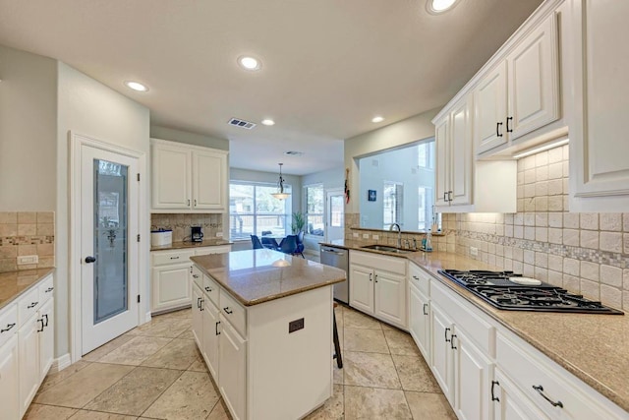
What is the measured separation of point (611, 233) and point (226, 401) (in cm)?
245

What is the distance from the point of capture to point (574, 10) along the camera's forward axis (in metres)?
1.07

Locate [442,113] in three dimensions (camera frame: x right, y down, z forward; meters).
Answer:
(1.27, -0.95, 2.43)

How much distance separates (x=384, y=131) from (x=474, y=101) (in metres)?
1.83

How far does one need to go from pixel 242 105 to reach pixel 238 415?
2.93 m

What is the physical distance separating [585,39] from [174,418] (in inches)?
118

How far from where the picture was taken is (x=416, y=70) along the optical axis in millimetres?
2195

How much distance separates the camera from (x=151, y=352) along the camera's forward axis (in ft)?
7.88

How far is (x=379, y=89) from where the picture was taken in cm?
254

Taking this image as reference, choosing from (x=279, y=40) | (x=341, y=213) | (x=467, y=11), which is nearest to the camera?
(x=467, y=11)

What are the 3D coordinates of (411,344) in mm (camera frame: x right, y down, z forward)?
(1009, 1403, 2564)

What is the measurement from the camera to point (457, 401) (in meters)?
1.56

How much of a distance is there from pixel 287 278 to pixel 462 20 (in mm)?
2082

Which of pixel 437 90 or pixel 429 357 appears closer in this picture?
pixel 429 357

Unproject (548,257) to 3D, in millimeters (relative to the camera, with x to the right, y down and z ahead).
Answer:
(1547, 311, 1624)

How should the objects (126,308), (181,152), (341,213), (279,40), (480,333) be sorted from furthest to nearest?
(341,213), (181,152), (126,308), (279,40), (480,333)

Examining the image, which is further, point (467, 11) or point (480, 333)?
point (467, 11)

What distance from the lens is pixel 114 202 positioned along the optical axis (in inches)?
105

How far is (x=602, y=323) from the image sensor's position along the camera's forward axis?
1.06m

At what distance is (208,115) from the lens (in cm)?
328

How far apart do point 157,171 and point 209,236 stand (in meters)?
1.36

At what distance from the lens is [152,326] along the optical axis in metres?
2.96

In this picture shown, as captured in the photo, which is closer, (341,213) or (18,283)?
(18,283)
